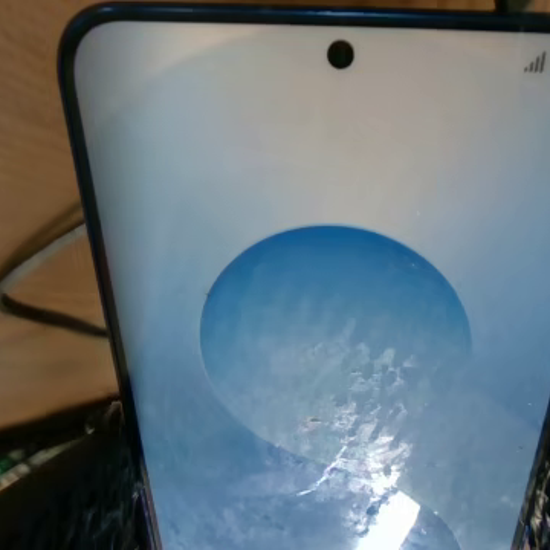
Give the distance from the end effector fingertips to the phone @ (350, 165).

5.5 centimetres

